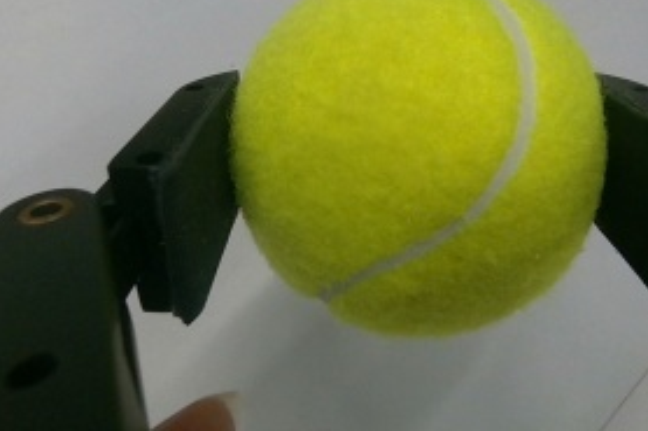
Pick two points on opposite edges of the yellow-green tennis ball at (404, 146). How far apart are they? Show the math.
Physical size ≈ 6.8 cm
Edge pixels: (234, 146), (604, 146)
Apparent size = 604 - 234 = 370 px
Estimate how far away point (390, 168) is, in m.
0.079
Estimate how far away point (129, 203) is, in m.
0.076
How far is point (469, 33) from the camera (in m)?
0.082
